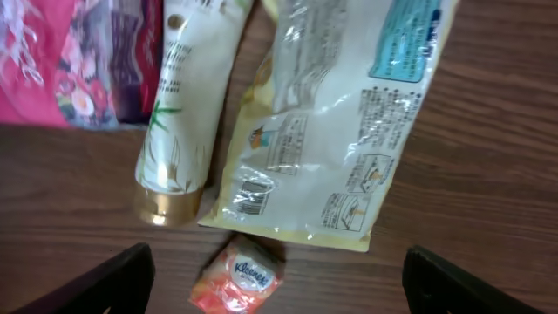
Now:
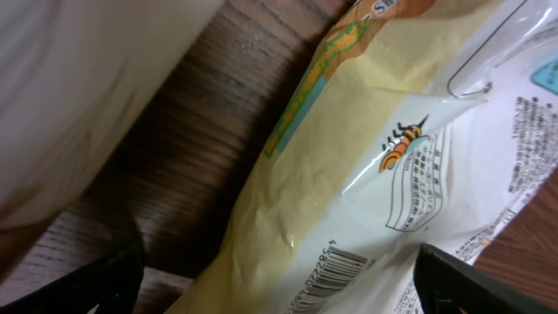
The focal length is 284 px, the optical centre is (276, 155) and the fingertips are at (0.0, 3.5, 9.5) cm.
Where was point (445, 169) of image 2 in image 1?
[306, 140]
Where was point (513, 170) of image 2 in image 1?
[359, 132]
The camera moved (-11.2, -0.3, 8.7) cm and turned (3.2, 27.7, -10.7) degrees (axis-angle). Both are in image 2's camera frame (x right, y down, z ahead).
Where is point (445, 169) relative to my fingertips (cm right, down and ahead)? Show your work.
Match in image 1: (306, 140)
Lens distortion: small
With the camera's turn undone = (306, 140) rotated by (-3.2, -27.7, 10.7) degrees = (165, 148)
Disparity in x = 165 - 445 = -280 px
Pixels from centre = 165 - 276 = -111 px
Depth = (focal length × move right - pixels from centre × move ahead) / disparity = (284 × (-11.2) - (-111) × 8.7) / (-280) = (-3180.8 - (-965.7)) / (-280) = -2215.1 / (-280) = 7.9 cm
Right of the camera = (x - centre x) × depth / focal length = (445 - 276) × 7.9 / 284 = 4.7 cm
Down from the camera = (y - centre y) × depth / focal length = (169 - 155) × 7.9 / 284 = 0.4 cm
Offset = (right, down, depth) - fingertips = (4.7, 0.4, 7.9) - (0.0, 3.5, 9.5) = (4.7, -3.1, -1.6) cm
Between the fingers? no
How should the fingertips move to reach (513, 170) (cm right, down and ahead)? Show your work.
Match in image 1: (359, 132)
Lens distortion: small
With the camera's turn undone = (359, 132) rotated by (-3.2, -27.7, 10.7) degrees = (221, 151)
Disparity in x = 221 - 513 = -292 px
Pixels from centre = 221 - 276 = -55 px
Depth = (focal length × move right - pixels from centre × move ahead) / disparity = (284 × (-11.2) - (-55) × 8.7) / (-292) = (-3180.8 - (-478.5)) / (-292) = -2702.3 / (-292) = 9.3 cm
Right of the camera = (x - centre x) × depth / focal length = (513 - 276) × 9.3 / 284 = 7.8 cm
Down from the camera = (y - centre y) × depth / focal length = (170 - 155) × 9.3 / 284 = 0.5 cm
Offset = (right, down, depth) - fingertips = (7.8, 0.5, 9.3) - (0.0, 3.5, 9.5) = (7.8, -3.0, -0.2) cm
Between the fingers? no
